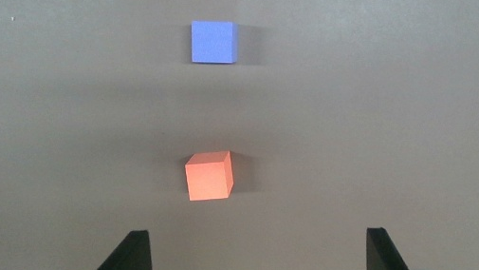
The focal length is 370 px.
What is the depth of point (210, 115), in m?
0.621
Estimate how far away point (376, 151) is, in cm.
62.8
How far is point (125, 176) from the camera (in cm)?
64.2
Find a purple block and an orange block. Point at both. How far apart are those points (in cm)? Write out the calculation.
Purple block: pixel (212, 42), depth ≈ 54.0 cm
Orange block: pixel (209, 176), depth ≈ 57.8 cm
Offset in the image plane ≈ 20.5 cm
Depth offset = 57.8 - 54.0 = 3.8 cm
Distance = √(offset in the image plane² + depth offset²) = √(20.5² + 3.8²) = 20.8 cm
